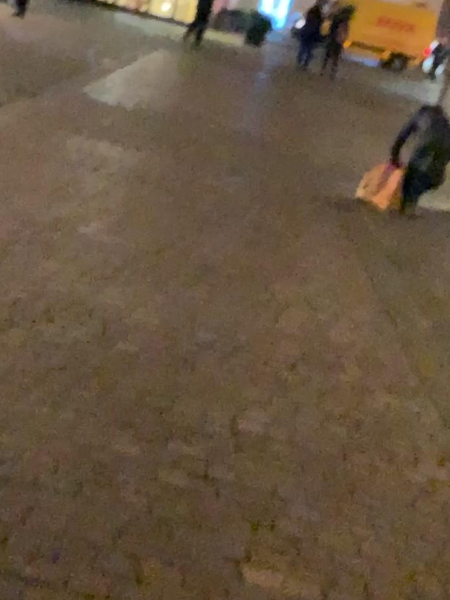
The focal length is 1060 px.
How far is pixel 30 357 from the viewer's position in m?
3.55

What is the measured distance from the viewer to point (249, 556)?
2654 mm

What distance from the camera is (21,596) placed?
86.3 inches

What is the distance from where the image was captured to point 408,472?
360cm

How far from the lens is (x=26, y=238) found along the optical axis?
4983 mm

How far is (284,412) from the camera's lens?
373 centimetres

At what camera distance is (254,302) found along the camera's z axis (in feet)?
16.2

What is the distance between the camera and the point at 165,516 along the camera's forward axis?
2.72 metres
